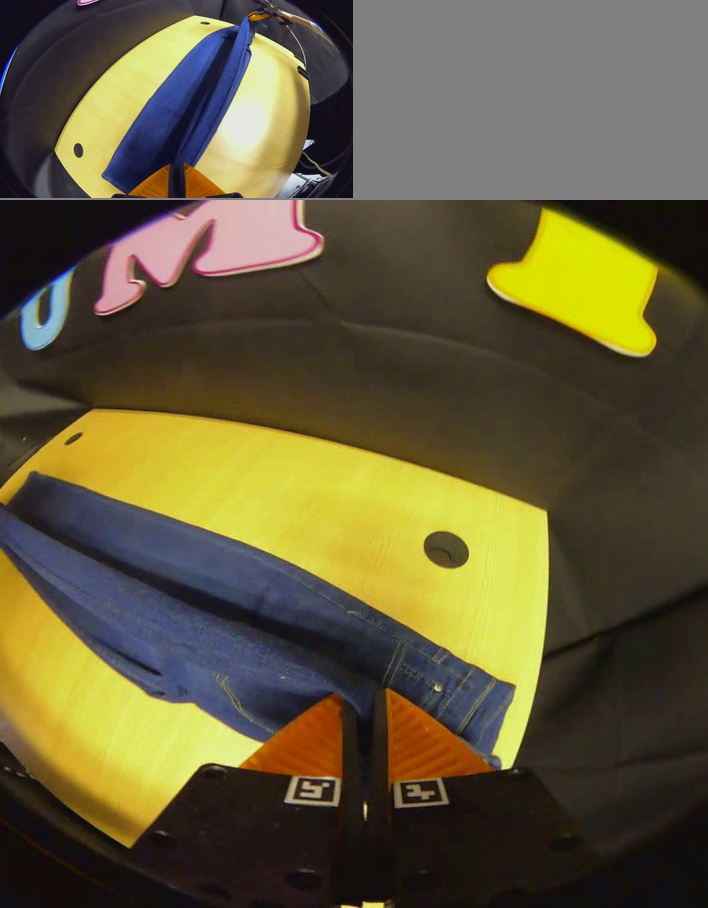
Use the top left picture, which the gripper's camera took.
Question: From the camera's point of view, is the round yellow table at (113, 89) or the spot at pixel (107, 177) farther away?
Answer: the round yellow table at (113, 89)

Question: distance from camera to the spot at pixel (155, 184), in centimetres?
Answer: ~7.6 centimetres

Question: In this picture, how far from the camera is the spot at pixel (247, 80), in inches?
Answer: ~13.2 inches

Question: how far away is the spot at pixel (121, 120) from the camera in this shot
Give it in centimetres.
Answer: ~30.2 centimetres

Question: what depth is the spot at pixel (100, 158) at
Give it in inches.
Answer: ~9.8 inches

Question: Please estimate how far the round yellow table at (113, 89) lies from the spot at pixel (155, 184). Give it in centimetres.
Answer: ~35.8 centimetres

